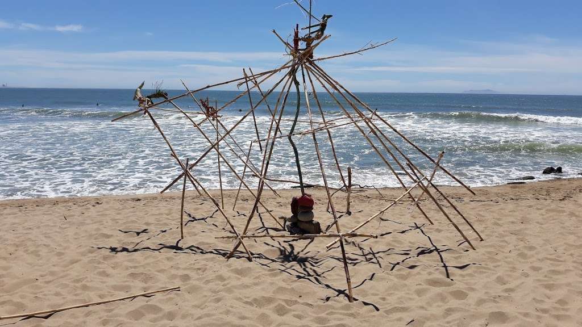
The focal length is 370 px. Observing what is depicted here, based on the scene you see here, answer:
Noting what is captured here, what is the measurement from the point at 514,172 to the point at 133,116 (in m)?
18.1

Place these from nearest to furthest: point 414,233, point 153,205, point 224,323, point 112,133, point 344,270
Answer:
point 224,323 → point 344,270 → point 414,233 → point 153,205 → point 112,133

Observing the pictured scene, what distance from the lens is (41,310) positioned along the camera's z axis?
9.36 feet

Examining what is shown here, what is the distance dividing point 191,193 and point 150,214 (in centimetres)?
149

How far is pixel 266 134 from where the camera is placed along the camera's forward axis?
611 inches

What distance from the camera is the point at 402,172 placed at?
8.38m

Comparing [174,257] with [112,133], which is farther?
[112,133]

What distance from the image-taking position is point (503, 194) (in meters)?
6.52

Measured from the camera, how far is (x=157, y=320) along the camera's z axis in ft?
8.87

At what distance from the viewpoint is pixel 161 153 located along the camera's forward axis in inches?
409

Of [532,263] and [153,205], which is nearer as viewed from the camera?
[532,263]

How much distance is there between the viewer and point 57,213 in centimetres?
529

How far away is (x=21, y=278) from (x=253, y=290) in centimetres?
214

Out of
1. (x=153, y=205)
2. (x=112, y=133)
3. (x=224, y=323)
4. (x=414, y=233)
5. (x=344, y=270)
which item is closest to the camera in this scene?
(x=224, y=323)

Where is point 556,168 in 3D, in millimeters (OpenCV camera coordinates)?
(6129, 125, 8508)

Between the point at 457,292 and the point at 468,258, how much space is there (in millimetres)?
775

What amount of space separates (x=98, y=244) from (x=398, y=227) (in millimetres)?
3572

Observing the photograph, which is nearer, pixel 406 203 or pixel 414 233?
pixel 414 233

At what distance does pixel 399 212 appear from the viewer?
538cm

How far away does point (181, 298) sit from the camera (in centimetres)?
299

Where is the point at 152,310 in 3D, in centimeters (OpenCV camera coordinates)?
(-106, 113, 281)

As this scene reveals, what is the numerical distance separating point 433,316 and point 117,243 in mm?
3313

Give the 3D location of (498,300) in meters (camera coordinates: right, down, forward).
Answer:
(1.66, 1.09, 2.94)
